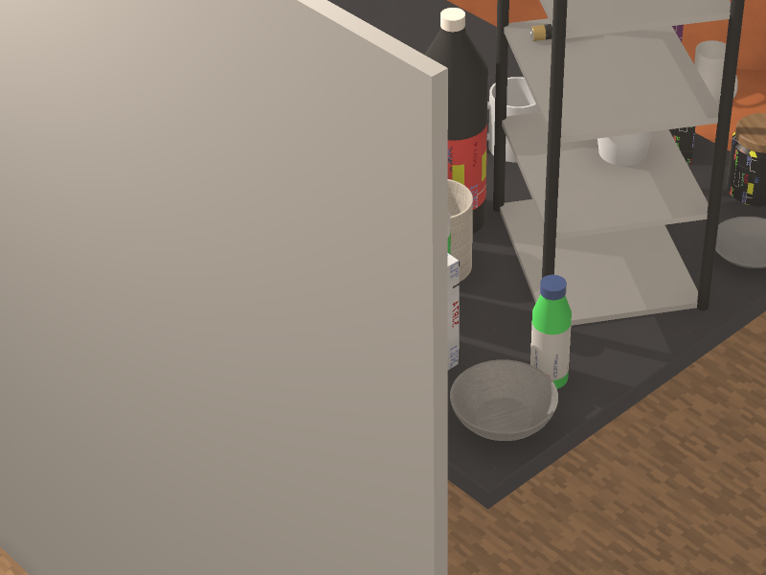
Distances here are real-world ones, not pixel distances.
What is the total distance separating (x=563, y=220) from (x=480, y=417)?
0.838 ft

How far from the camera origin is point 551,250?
2.20 m

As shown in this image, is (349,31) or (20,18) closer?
(349,31)

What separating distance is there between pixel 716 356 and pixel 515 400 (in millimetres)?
1427

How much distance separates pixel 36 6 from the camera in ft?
7.09

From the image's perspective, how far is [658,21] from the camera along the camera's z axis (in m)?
2.03

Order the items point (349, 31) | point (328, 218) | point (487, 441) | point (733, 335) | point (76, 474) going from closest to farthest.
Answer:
point (349, 31)
point (328, 218)
point (487, 441)
point (76, 474)
point (733, 335)

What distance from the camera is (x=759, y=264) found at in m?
2.37

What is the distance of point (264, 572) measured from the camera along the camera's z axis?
94.62 inches

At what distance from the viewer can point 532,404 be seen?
2.17 m

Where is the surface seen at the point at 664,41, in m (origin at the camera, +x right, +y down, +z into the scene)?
(0.339, -0.296, 2.253)

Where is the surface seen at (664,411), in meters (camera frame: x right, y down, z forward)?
(0.516, 0.227, 3.416)

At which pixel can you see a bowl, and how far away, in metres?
(504, 400), 2.183 metres

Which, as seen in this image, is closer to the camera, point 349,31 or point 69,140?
point 349,31

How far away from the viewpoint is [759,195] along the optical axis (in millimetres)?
2445

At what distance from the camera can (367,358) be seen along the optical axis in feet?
6.41

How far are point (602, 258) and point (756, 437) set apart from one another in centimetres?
110.3

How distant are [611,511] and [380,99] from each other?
65.32 inches
